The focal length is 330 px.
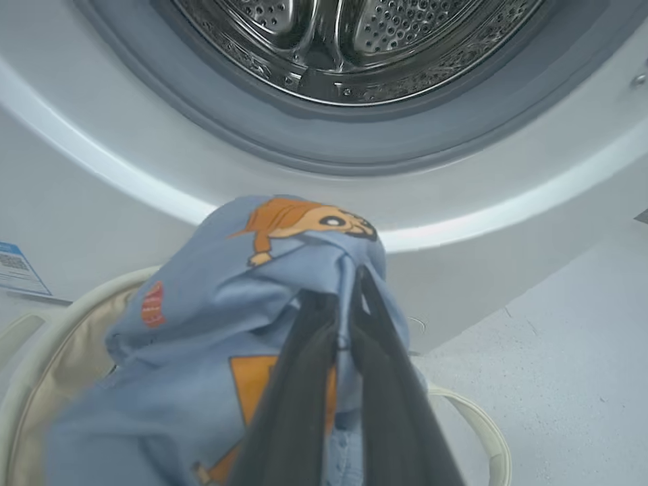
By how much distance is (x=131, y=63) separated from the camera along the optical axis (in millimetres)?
204

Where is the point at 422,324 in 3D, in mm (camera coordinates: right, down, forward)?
(134, 111, 451)

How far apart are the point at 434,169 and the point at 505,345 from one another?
0.523 meters

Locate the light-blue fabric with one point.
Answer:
[225,324]

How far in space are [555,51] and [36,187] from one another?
15.13 inches

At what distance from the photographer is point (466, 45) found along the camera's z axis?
0.480 m

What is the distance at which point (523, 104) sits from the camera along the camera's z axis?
0.212 meters

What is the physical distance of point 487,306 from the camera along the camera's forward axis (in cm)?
40.2

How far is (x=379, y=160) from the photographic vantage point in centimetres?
25.8

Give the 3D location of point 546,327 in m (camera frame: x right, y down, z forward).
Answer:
(0.481, 0.185, 0.692)

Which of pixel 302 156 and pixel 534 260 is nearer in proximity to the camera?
pixel 302 156

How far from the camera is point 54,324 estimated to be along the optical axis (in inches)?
9.84

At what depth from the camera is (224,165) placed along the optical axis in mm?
269

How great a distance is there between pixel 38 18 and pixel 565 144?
34.5 centimetres

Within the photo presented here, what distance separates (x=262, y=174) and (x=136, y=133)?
0.092 meters

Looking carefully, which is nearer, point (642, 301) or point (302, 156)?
point (302, 156)

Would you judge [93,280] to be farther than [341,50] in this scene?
No

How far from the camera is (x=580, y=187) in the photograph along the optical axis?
245mm
